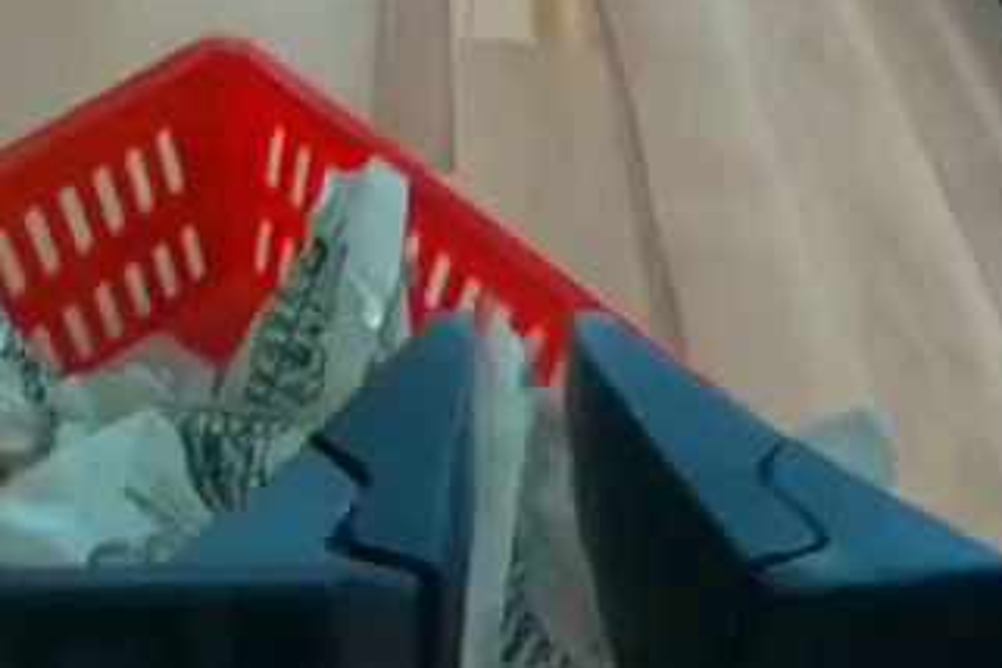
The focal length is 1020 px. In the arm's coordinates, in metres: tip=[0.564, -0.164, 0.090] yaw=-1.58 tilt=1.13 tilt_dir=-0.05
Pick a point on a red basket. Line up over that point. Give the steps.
Red basket: pixel (132, 213)
Spot straight below the gripper: (482, 579)
Offset right in the image: about -0.064 m
Offset up in the image: about 0.067 m
Image right, in the arm's axes = (cos(yaw), sin(yaw)) = (cos(-1.58), sin(-1.58)) = (-0.009, -1.000)
Image up, in the arm's axes = (-sin(yaw), cos(yaw)) = (1.000, -0.009)
Move = offset right * image right + offset up * image up = -0.064 * (-0.009, -1.000) + 0.067 * (1.000, -0.009) = (0.068, 0.063) m
Target = tip + move = (0.564, -0.164) + (0.068, 0.063) = (0.632, -0.101) m
Length of the move = sqrt(0.068^2 + 0.063^2) = 0.093 m
Lined up already (within 0.02 m)? 0.093 >= 0.02, so no
